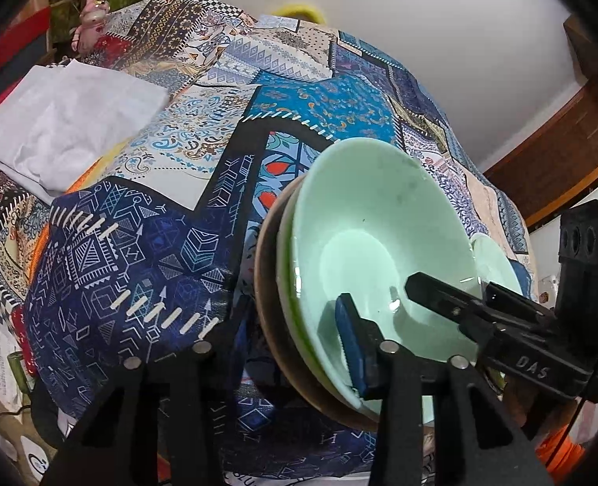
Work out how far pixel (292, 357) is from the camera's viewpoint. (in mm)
Maybe 89 mm.
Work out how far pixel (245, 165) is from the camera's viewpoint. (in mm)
Maybe 170 mm.
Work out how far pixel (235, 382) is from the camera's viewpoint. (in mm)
Maybe 70 mm.
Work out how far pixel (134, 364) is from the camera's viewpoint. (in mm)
Maybe 59 mm.
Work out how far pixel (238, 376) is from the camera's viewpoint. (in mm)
Maybe 75 mm.
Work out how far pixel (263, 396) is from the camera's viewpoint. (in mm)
Maybe 102 mm.
